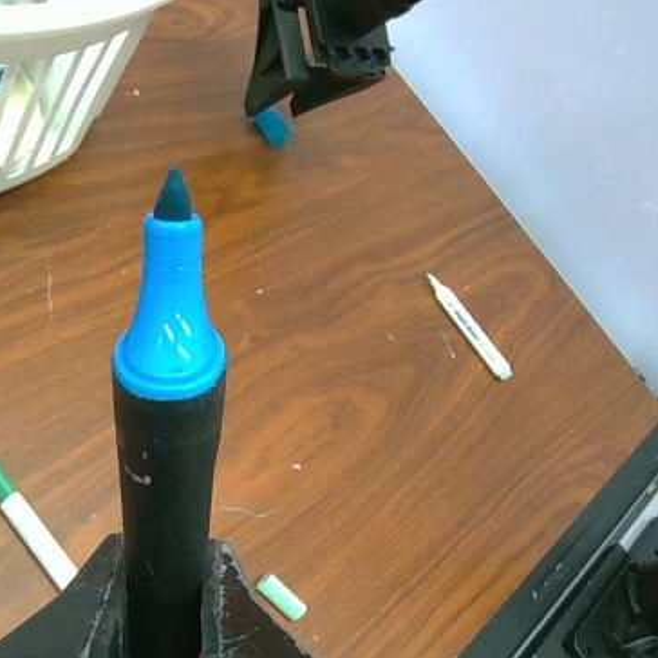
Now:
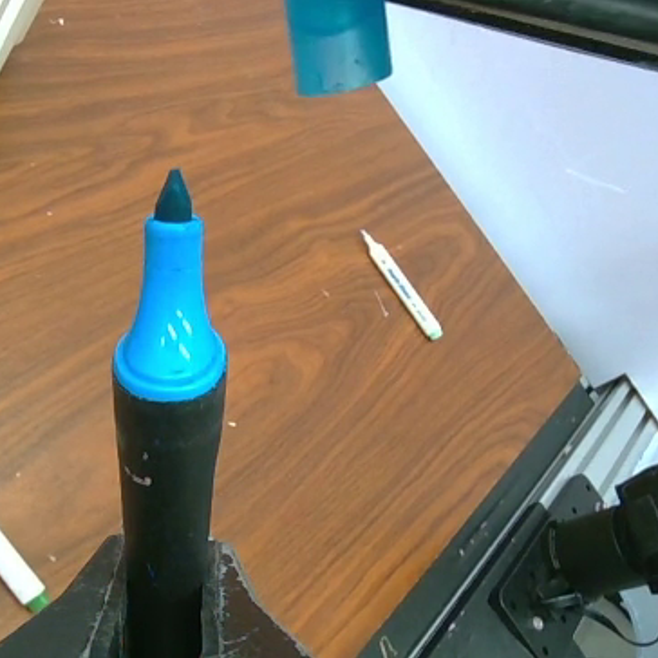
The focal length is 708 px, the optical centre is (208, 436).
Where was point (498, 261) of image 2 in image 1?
[572, 297]
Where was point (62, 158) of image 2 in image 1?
[136, 219]
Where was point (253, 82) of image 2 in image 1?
[319, 135]
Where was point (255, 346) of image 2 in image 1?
[320, 390]
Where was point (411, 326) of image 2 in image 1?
[479, 366]
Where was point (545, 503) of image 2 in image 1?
[625, 545]
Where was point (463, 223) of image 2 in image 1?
[534, 260]
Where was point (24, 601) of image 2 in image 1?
hidden
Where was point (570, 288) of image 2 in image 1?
[651, 322]
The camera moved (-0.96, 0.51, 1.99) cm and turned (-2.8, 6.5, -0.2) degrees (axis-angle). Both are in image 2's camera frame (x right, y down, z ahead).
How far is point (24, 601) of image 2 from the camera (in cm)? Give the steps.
Match in image 1: hidden, so can't triangulate
Estimated depth ≈ 33.3 cm
